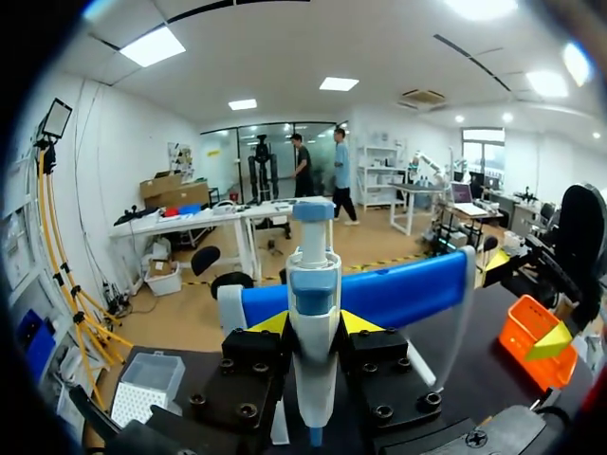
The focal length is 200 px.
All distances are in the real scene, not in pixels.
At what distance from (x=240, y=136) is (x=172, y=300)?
4786 millimetres

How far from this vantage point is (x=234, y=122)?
4.64 m

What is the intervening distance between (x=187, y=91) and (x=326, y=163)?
4217mm

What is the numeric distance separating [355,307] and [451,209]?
6.389ft

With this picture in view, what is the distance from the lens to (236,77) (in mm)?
2218

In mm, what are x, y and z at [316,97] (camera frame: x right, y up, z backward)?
(60, 3060, -3636)

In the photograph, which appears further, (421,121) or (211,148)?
(211,148)

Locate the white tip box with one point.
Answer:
(147, 384)

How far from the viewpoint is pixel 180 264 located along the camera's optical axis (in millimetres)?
1866

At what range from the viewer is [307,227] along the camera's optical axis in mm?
80

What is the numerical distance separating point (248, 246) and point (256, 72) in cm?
261.6

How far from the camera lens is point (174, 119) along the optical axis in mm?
2976

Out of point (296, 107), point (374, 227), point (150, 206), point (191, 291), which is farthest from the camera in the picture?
point (296, 107)

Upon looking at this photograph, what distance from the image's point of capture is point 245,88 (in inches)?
109.07

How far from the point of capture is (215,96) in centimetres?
278.9

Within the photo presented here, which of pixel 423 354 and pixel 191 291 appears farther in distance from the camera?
pixel 191 291

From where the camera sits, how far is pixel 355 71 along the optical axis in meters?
2.28

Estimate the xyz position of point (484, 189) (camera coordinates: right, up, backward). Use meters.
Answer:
(4.071, 1.145, -3.422)
